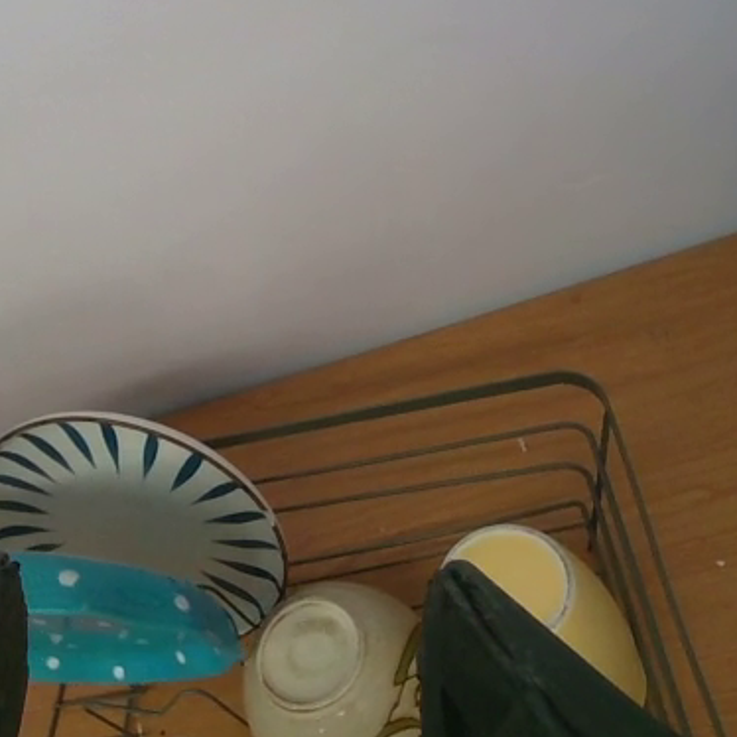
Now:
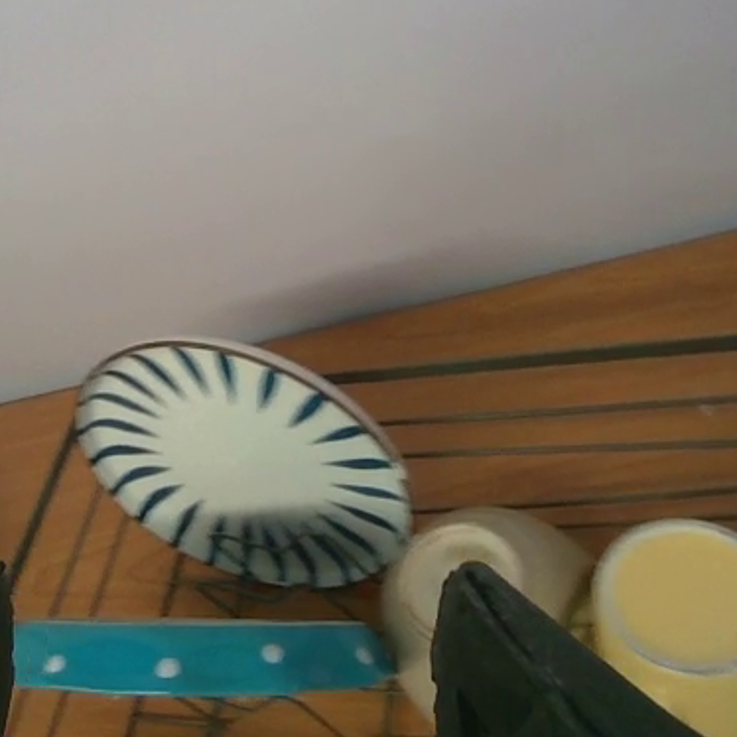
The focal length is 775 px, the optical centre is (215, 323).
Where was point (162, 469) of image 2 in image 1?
[52, 546]
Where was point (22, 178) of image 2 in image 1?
out of view
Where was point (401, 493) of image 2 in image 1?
[275, 542]
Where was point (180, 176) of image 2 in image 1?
[56, 271]
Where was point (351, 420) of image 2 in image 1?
[228, 477]
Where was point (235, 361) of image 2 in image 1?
[120, 431]
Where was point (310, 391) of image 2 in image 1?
[189, 453]
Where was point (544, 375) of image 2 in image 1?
[391, 429]
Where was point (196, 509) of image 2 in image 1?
hidden
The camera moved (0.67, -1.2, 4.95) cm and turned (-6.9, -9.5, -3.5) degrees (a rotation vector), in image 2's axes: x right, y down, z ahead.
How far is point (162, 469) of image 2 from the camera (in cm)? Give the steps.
In image 1: (52, 546)
Lens distortion: small
With the camera's turn undone = (52, 546) rotated by (6.9, 9.5, 3.5) degrees = (176, 438)
Parallax in y = 438 - 469 = -31 px
Pixels from centre = 438 - 323 = 115 px
Depth = (focal length * move down - pixels from centre * move ahead) / parallax = (775 * (-1.2) - 115 * 4.95) / (-31) = (-930 - 569.25) / (-31) = -1499.25 / (-31) = 48.4 cm
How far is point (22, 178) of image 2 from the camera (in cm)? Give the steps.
In image 1: out of view, so can't triangulate
Depth ≈ 57.1 cm
